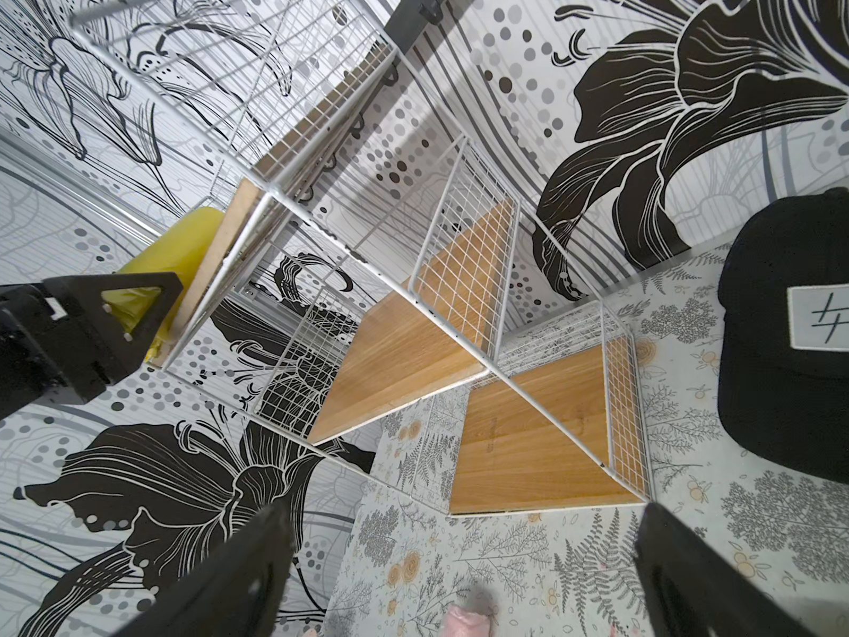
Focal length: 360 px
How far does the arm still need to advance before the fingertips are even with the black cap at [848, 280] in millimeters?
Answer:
185
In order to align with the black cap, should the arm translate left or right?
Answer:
right
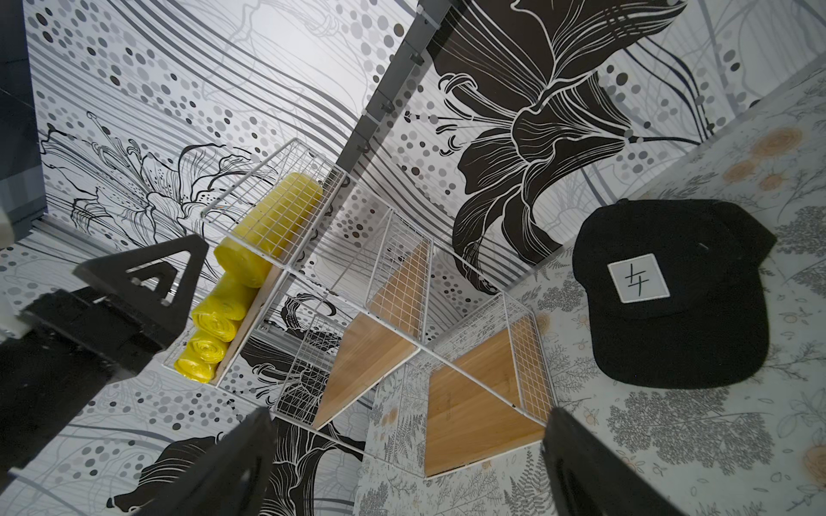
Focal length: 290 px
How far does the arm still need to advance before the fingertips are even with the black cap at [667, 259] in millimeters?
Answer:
224
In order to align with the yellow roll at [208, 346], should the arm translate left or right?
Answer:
left
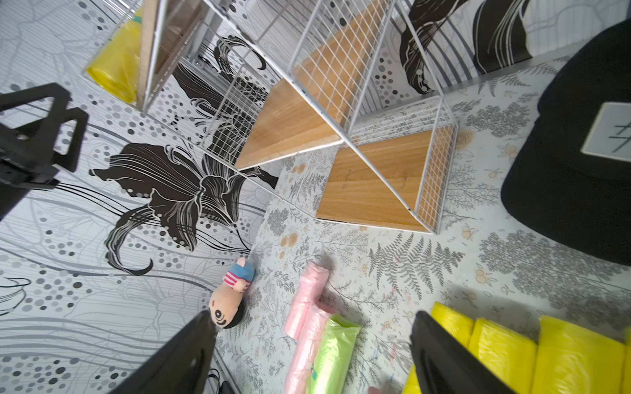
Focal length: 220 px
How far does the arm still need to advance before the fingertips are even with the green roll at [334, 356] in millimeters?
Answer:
145
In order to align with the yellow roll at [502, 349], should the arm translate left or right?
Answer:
right
